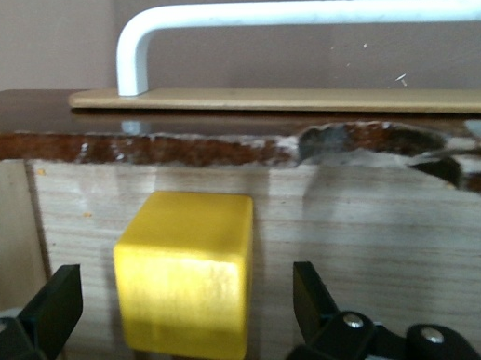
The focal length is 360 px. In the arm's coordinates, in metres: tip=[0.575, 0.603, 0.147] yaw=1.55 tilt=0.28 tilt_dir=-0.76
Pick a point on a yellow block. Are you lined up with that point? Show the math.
Yellow block: pixel (183, 286)
Going straight down, the gripper lands at: (188, 269)
Offset right in the image ≈ 0.006 m
Offset up in the image ≈ 0.016 m (measured in the arm's xy plane; from this camera angle, the point appears below the landing spot)
Image right, in the arm's axes = (cos(yaw), sin(yaw)) = (cos(1.55), sin(1.55)) = (0.021, 1.000)
Image up, in the arm's axes = (-sin(yaw), cos(yaw)) = (-1.000, 0.021)
Move = offset right × image right + offset up × image up = 0.006 × (0.021, 1.000) + 0.016 × (-1.000, 0.021) = (-0.016, 0.006) m
Target = tip + move = (0.575, 0.603) + (-0.016, 0.006) = (0.559, 0.609) m
Distance to move = √((-0.016)² + 0.006²) = 0.017 m
Lined up (within 0.02 m)? 0.017 < 0.02, so yes
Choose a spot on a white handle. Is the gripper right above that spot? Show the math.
White handle: pixel (284, 17)
Going straight down, the gripper lands at: (188, 269)
Offset right in the image ≈ 0.037 m
Offset up in the image ≈ 0.109 m
Image right, in the arm's axes = (cos(yaw), sin(yaw)) = (cos(1.55), sin(1.55)) = (0.021, 1.000)
Image up, in the arm's axes = (-sin(yaw), cos(yaw)) = (-1.000, 0.021)
Move = offset right × image right + offset up × image up = 0.037 × (0.021, 1.000) + 0.109 × (-1.000, 0.021) = (-0.108, 0.039) m
Target = tip + move = (0.575, 0.603) + (-0.108, 0.039) = (0.467, 0.642) m
Distance to move = √((-0.108)² + 0.039²) = 0.115 m
Lined up (within 0.02 m)? 0.115 ≥ 0.02, so no
